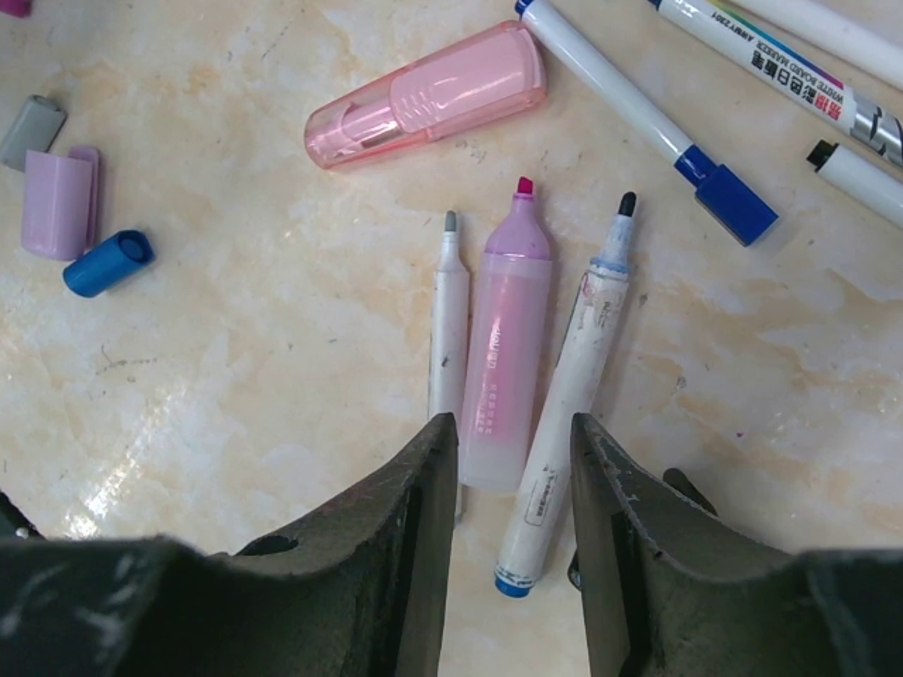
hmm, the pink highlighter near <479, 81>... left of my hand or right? left
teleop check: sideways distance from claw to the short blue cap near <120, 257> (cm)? 15.1 to the left
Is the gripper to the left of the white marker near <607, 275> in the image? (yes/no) Yes.
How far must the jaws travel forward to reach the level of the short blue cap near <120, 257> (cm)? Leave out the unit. 9.2
